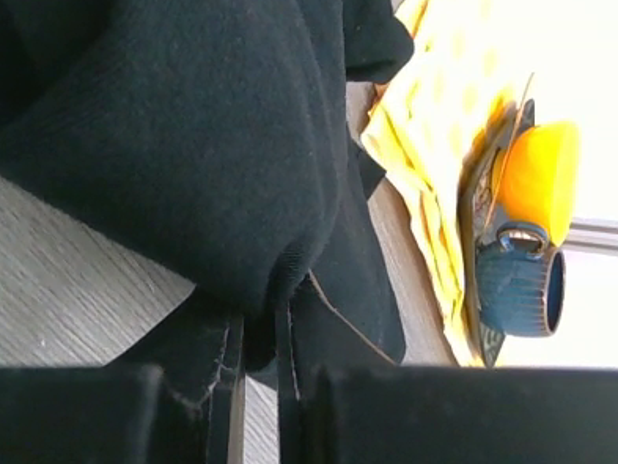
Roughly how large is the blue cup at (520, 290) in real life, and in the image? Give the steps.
Real size ~ 9.4 cm
Edges: (520, 222), (520, 335)
Size in pixels = 335 - 222 = 113 px
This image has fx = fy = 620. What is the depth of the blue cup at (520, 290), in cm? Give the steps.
Depth = focal length * real size / size in pixels = 620 * 9.4 / 113 = 51.6 cm
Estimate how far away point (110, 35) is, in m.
0.094
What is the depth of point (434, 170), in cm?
41.3
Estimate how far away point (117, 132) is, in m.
0.095
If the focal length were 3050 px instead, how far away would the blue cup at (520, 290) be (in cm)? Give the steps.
Depth = focal length * real size / size in pixels = 3050 * 9.4 / 113 = 253.7 cm
